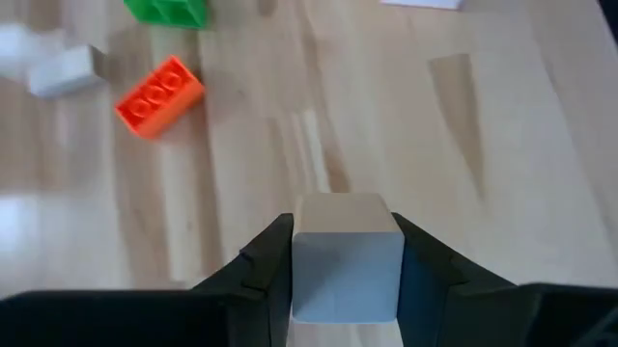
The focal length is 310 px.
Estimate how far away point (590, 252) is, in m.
0.20
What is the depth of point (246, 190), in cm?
24.1
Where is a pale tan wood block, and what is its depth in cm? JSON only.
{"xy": [346, 252], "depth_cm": 8.4}
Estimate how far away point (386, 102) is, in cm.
23.8
